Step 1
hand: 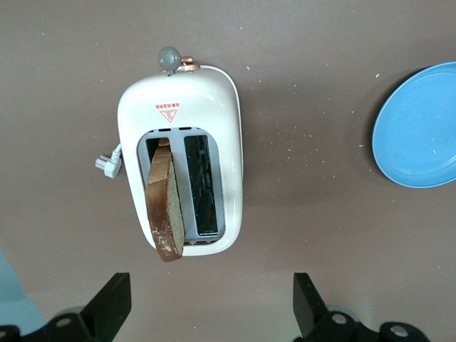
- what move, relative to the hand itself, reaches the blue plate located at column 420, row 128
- Right 0.316 m, up 0.111 m, forward 0.289 m.
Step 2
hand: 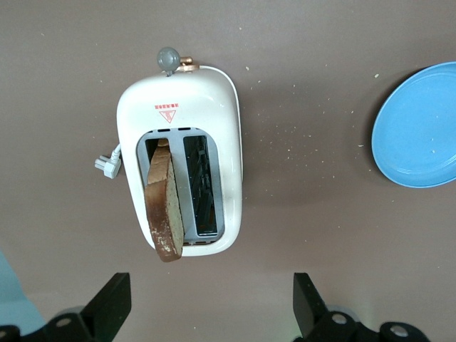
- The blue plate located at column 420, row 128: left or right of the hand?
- Right.
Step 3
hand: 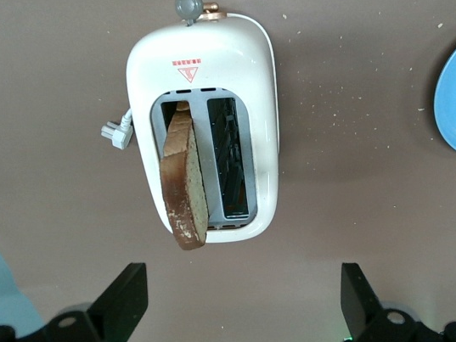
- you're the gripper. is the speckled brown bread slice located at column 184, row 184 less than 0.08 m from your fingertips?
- No.
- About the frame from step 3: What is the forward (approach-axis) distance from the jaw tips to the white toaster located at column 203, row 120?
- 0.143 m.
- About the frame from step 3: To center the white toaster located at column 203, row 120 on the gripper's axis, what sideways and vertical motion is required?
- Left 0.047 m, up 0.072 m.
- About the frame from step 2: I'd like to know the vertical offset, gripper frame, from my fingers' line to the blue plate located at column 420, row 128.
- Up 0.111 m.
